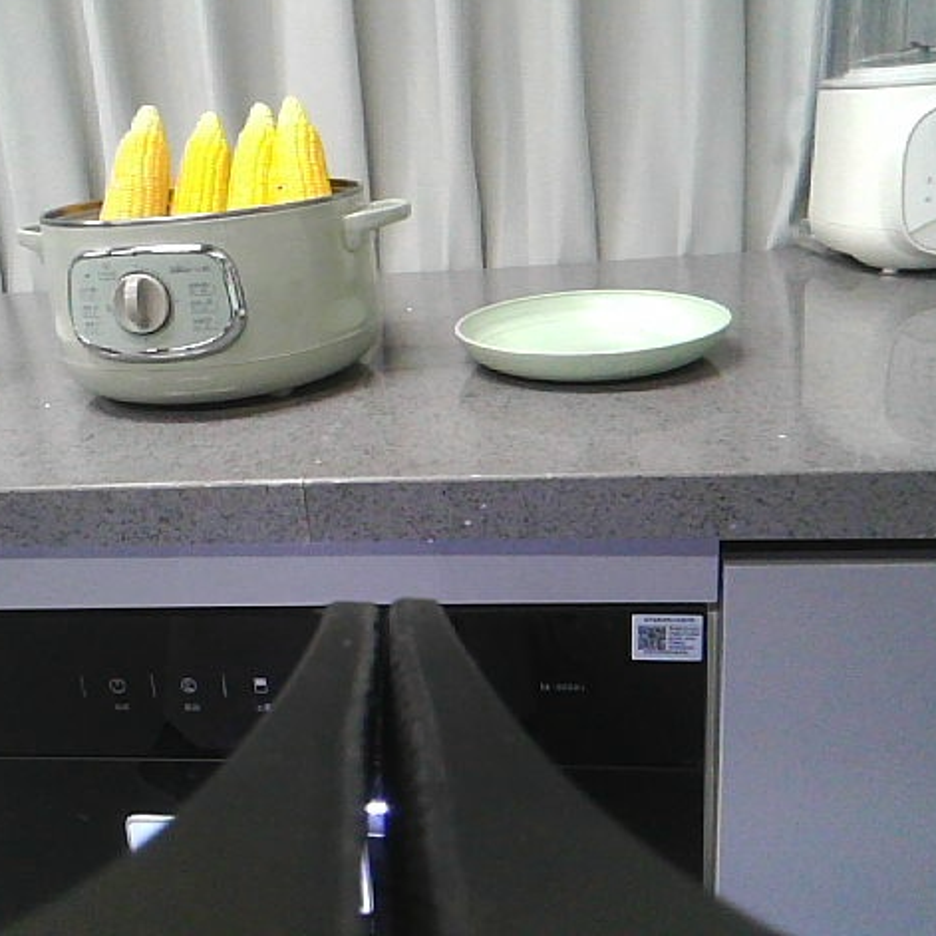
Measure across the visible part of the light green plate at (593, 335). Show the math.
Actual size: about 18.6 cm
Edges: (458, 335), (718, 335)
Apparent size = 718 - 458 = 260 px
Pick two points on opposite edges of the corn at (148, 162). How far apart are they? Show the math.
Actual size: about 4.2 cm
Edges: (114, 162), (169, 162)
Apparent size = 169 - 114 = 55 px
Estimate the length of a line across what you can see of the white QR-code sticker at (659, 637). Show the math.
Actual size: about 3.9 cm
Edges: (632, 637), (702, 637)
Apparent size = 702 - 632 = 70 px
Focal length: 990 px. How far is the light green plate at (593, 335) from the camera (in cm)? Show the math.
Distance from the camera = focal length * actual size / apparent size = 990 * 18.6 / 260 = 70.8 cm
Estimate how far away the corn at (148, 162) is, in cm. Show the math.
Distance from the camera = focal length * actual size / apparent size = 990 * 4.2 / 55 = 75.6 cm
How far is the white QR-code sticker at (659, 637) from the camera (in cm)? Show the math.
Distance from the camera = focal length * actual size / apparent size = 990 * 3.9 / 70 = 55.2 cm
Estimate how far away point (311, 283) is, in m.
0.66
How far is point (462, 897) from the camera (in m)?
0.06
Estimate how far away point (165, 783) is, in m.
0.66
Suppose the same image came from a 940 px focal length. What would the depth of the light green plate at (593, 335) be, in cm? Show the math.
Distance from the camera = focal length * actual size / apparent size = 940 * 18.6 / 260 = 67.2 cm
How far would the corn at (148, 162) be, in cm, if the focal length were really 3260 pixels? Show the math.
Distance from the camera = focal length * actual size / apparent size = 3260 * 4.2 / 55 = 248.9 cm
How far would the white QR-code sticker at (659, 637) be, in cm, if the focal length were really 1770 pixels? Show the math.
Distance from the camera = focal length * actual size / apparent size = 1770 * 3.9 / 70 = 98.6 cm
